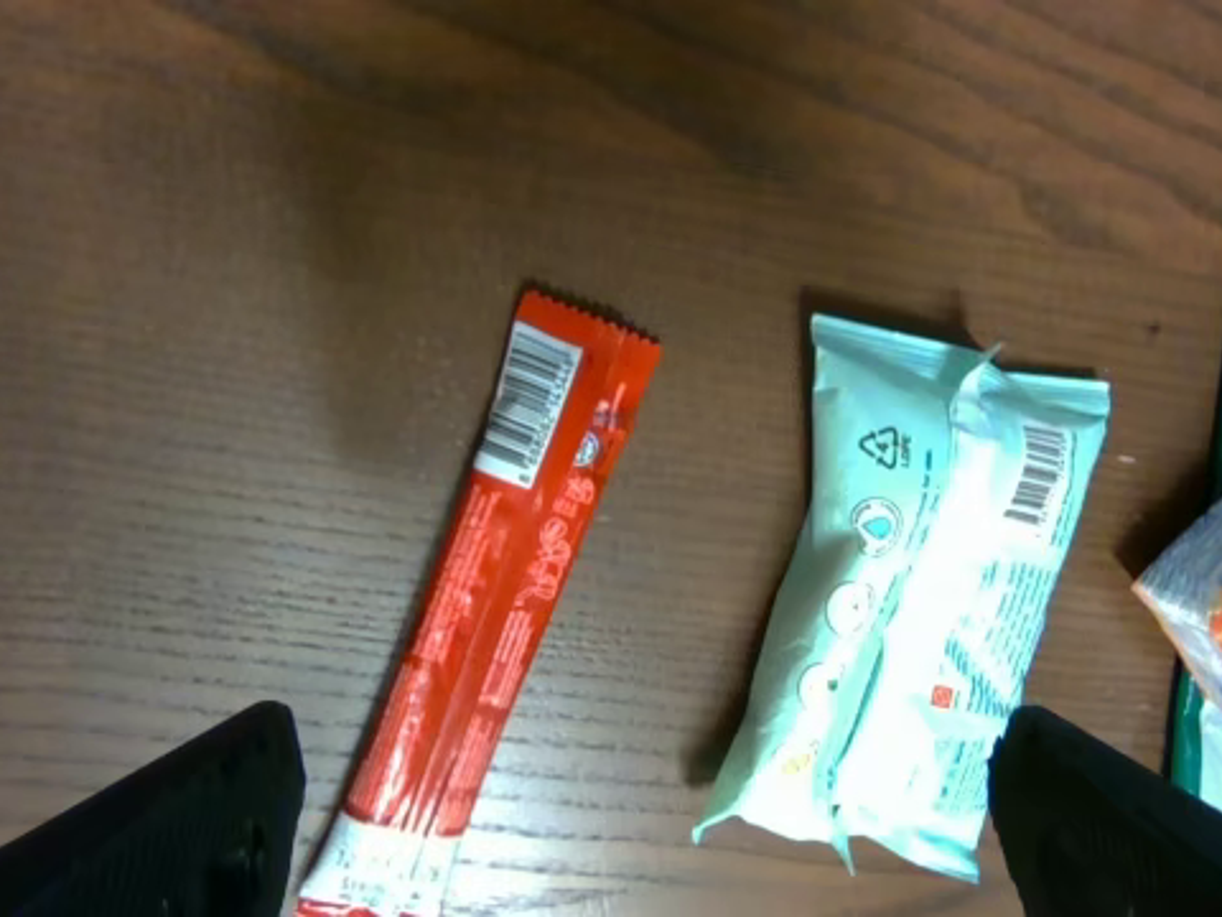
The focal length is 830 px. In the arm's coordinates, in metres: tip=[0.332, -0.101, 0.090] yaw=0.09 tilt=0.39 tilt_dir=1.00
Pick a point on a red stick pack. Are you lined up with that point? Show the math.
Red stick pack: at (510, 599)
Going straight down, the gripper lands at: (533, 549)
Error right in the picture ≈ -0.005 m
Error up in the picture ≈ -0.012 m
Picture right, in the arm's axes = (cos(yaw), sin(yaw)) = (cos(0.09), sin(0.09)) = (0.996, 0.090)
Picture up, in the arm's axes = (-sin(yaw), cos(yaw)) = (-0.090, 0.996)
Move = error right × picture right + error up × picture up = -0.005 × (0.996, 0.090) + (-0.012) × (-0.090, 0.996) = (-0.004, -0.012) m
Goal = tip + move = (0.332, -0.101) + (-0.004, -0.012) = (0.328, -0.113) m
Distance to move = √((-0.004)² + (-0.012)²) = 0.013 m
Lined up (within 0.02 m)? 0.013 < 0.02, so yes
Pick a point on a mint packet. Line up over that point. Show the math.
Mint packet: at (915, 612)
Going straight down, the gripper lands at: (533, 549)
Error right in the picture ≈ 0.086 m
Error up in the picture ≈ -0.015 m
Picture right, in the arm's axes = (cos(yaw), sin(yaw)) = (cos(0.09), sin(0.09)) = (0.996, 0.090)
Picture up, in the arm's axes = (-sin(yaw), cos(yaw)) = (-0.090, 0.996)
Move = error right × picture right + error up × picture up = 0.086 × (0.996, 0.090) + (-0.015) × (-0.090, 0.996) = (0.087, -0.007) m
Goal = tip + move = (0.332, -0.101) + (0.087, -0.007) = (0.419, -0.108) m
Distance to move = √(0.087² + (-0.007)²) = 0.087 m
Lined up already (within 0.02 m)? 0.087 ≥ 0.02, so no
